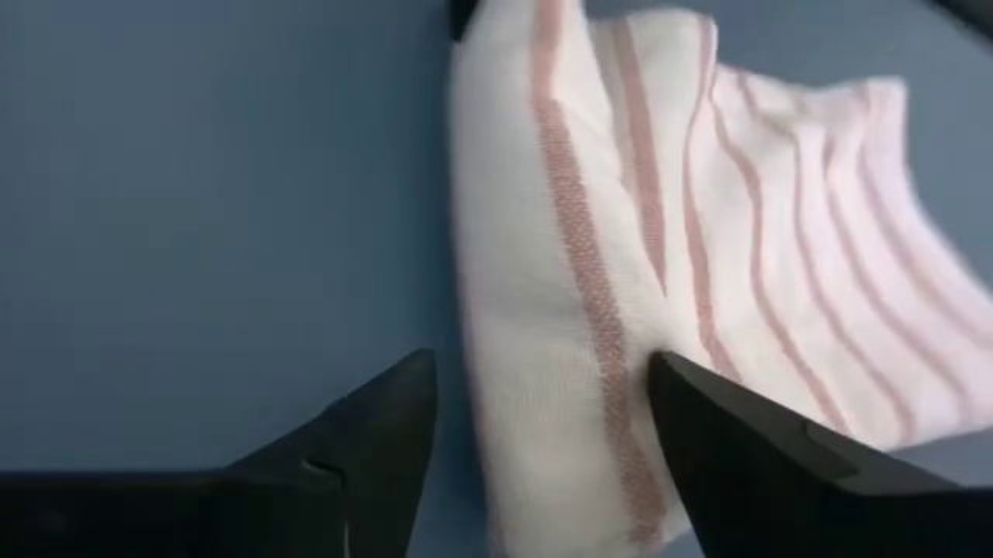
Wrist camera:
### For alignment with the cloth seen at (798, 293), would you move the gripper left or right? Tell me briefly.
My answer: right.

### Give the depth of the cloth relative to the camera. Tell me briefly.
Its depth is about 199 mm.

